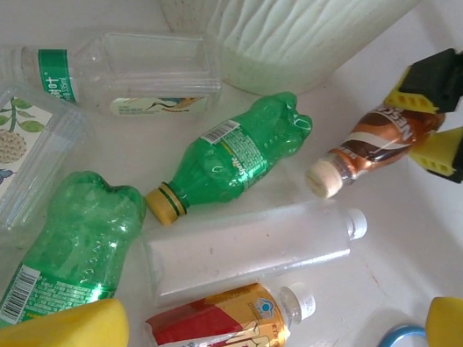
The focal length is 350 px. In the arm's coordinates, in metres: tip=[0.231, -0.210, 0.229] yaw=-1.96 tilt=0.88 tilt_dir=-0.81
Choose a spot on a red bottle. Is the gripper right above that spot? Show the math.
Red bottle: at (222, 337)
Where the gripper would land: (164, 309)
Error right in the image: about 0.035 m
Error up in the image: about -0.019 m
Image right, in the arm's axes = (cos(yaw), sin(yaw)) = (cos(-1.96), sin(-1.96)) = (-0.379, -0.925)
Image up, in the arm's axes = (-sin(yaw), cos(yaw)) = (0.925, -0.379)
Move = error right * image right + error up * image up = 0.035 * (-0.379, -0.925) + (-0.019) * (0.925, -0.379) = (-0.031, -0.025) m
New position = tip + move = (0.231, -0.210) + (-0.031, -0.025) = (0.200, -0.235) m
Distance to move = sqrt((-0.031)^2 + (-0.025)^2) = 0.040 m
Lined up (within 0.02 m)? 0.040 >= 0.02, so no
